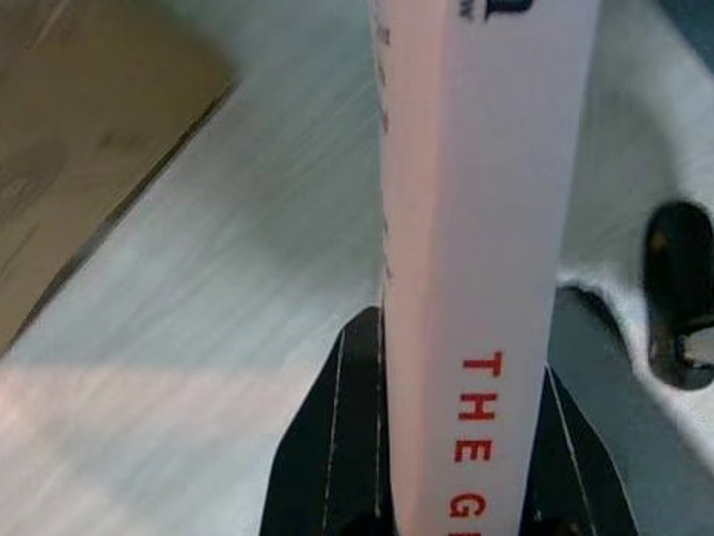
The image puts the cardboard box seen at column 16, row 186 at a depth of 368mm.
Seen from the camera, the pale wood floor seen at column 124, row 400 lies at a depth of 649mm.
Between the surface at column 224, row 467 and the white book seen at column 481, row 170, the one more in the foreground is the white book seen at column 481, row 170.
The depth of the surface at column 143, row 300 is 628mm.
